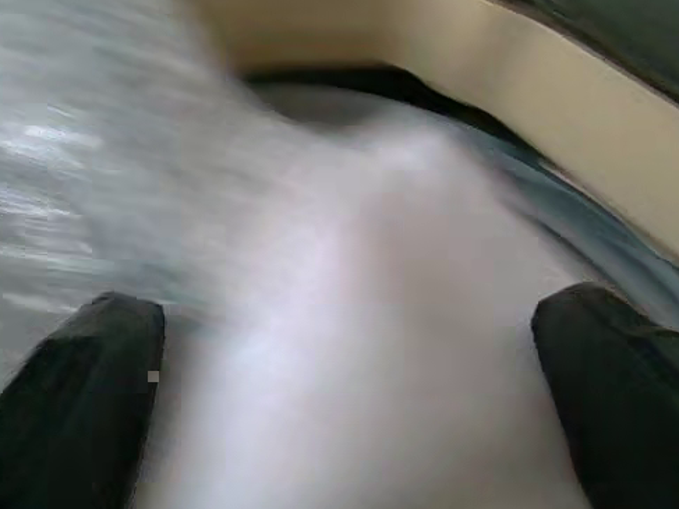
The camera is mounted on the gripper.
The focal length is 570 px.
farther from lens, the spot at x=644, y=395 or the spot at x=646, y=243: the spot at x=646, y=243
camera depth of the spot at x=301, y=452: 0.089m
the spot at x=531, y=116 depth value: 0.383m
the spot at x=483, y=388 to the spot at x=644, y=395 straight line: 0.030m
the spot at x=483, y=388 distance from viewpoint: 0.094m
